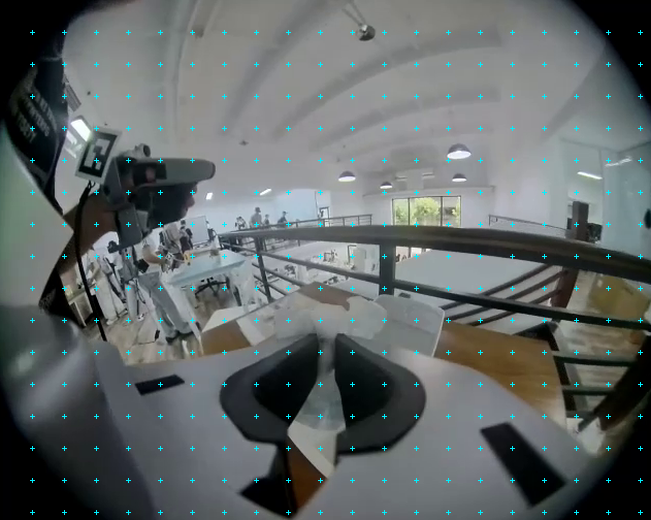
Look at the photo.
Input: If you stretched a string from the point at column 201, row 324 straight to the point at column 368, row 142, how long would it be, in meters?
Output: Straight-line distance, the point at column 201, row 324 to the point at column 368, row 142: 6.34m.
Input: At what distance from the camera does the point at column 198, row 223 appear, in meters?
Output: The point at column 198, row 223 lies at roughly 4.80m from the camera.
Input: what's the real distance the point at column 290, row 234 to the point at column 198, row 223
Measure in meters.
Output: distance from the point at column 290, row 234 to the point at column 198, row 223 is roughly 5.96m
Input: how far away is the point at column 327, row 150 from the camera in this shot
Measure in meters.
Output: The point at column 327, row 150 is at a depth of 4.88m.
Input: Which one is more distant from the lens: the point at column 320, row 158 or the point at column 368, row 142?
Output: Given the point at column 320, row 158 and the point at column 368, row 142, the farther one from the lens is the point at column 320, row 158.
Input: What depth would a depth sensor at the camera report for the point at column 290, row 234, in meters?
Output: Judging by eye, the point at column 290, row 234 is 1.07m from the camera.
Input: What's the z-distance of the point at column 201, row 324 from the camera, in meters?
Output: From the viewpoint of this photo, the point at column 201, row 324 is 1.71m away.
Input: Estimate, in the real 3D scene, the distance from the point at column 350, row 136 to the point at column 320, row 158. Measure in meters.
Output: The direct distance between the point at column 350, row 136 and the point at column 320, row 158 works out to 1.66m.
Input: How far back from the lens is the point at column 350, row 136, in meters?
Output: From where the picture was taken, the point at column 350, row 136 is about 4.11m away.
